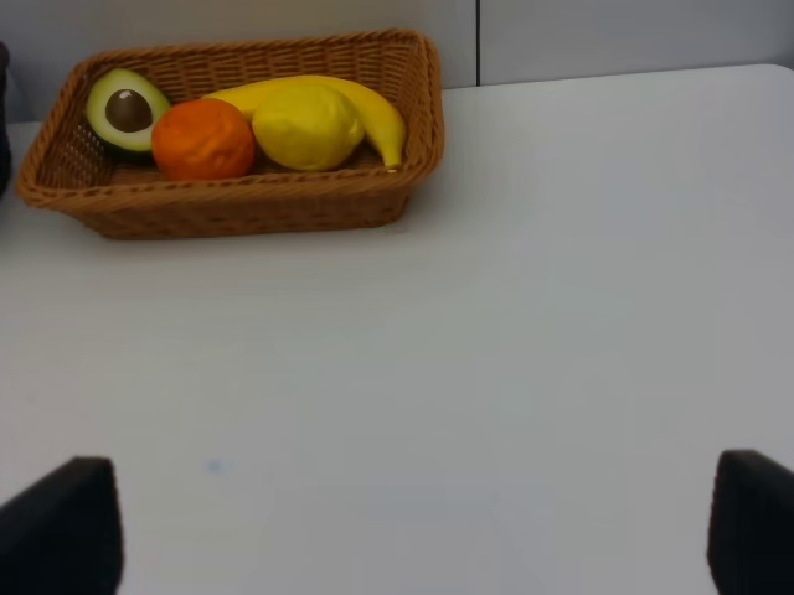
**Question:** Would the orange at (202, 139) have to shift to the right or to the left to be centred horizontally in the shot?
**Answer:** Right.

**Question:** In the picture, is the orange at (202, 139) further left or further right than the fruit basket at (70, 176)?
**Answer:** Right.

